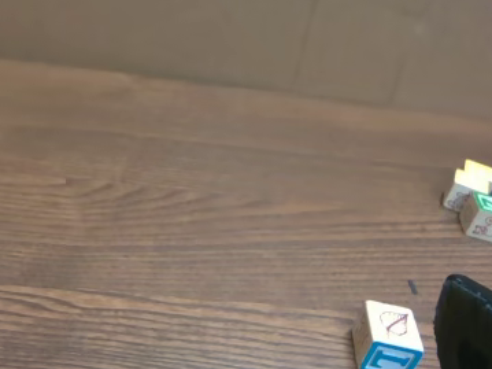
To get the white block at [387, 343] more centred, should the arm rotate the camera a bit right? yes
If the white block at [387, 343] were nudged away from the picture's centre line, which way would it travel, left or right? right
